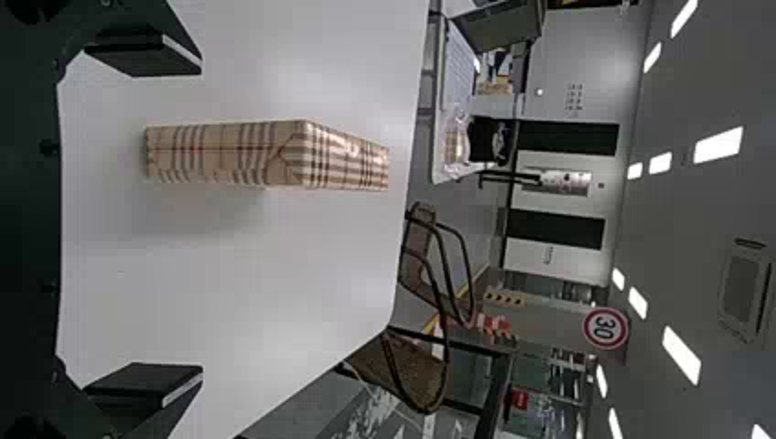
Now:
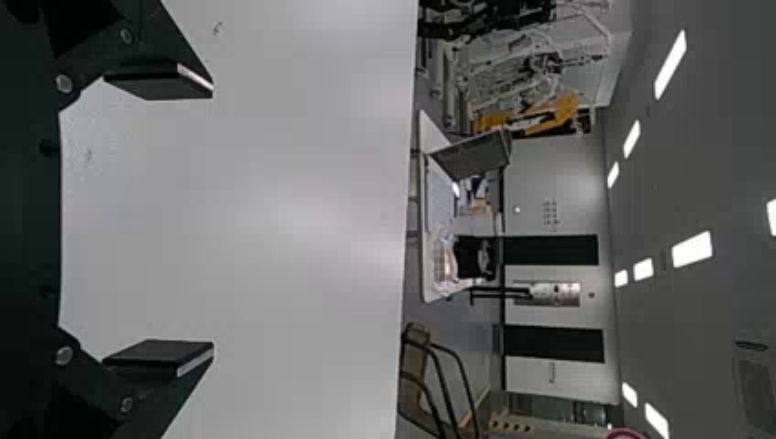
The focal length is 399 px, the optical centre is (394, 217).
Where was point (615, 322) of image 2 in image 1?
[620, 214]
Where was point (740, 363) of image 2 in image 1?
[731, 258]
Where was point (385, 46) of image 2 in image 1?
out of view
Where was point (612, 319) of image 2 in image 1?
[617, 210]
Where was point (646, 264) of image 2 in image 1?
[665, 158]
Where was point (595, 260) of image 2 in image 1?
[612, 151]
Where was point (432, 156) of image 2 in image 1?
[454, 21]
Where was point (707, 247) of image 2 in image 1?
[734, 145]
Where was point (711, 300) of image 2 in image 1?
[722, 199]
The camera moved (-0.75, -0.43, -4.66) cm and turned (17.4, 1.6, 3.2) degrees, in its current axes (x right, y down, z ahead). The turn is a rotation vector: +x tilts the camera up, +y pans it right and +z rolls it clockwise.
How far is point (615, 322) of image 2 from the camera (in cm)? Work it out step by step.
In image 1: (620, 214)
Lens distortion: small
Corrected for the turn = (620, 214) rotated by (-17.4, -1.6, -3.2) degrees = (617, 325)
Disparity in y = 325 - 322 = 3 px, too small to triangulate
Estimated depth ≈ 826.8 cm
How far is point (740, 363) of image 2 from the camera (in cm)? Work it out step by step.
In image 1: (731, 258)
Lens distortion: small
Corrected for the turn = (731, 258) rotated by (-17.4, -1.6, -3.2) degrees = (741, 365)
Disparity in y = 365 - 363 = 2 px, too small to triangulate
Estimated depth ≈ 349.7 cm
